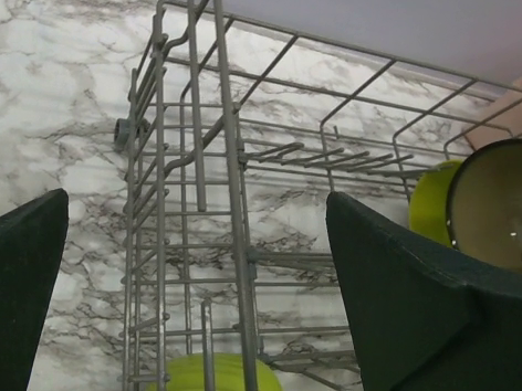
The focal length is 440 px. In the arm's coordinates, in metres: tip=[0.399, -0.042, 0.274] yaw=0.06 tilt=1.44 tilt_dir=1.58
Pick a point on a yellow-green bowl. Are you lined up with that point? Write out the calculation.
Yellow-green bowl: pixel (186, 383)
Spot straight below the gripper: (87, 325)
Error right in the image ≈ 0.054 m
Error up in the image ≈ -0.046 m
Image right, in the arm's axes = (cos(yaw), sin(yaw)) = (cos(0.06), sin(0.06)) = (0.998, 0.060)
Image up, in the arm's axes = (-sin(yaw), cos(yaw)) = (-0.060, 0.998)
Move = error right × image right + error up × image up = 0.054 × (0.998, 0.060) + (-0.046) × (-0.060, 0.998) = (0.057, -0.043) m
New position = tip + move = (0.399, -0.042) + (0.057, -0.043) = (0.456, -0.085) m
Length of the move = √(0.057² + (-0.043)²) = 0.071 m
Lined up (within 0.02 m)? 0.071 ≥ 0.02, so no
